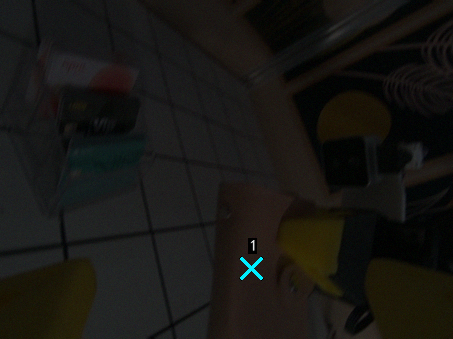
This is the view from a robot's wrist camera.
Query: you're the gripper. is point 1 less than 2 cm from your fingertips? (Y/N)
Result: N
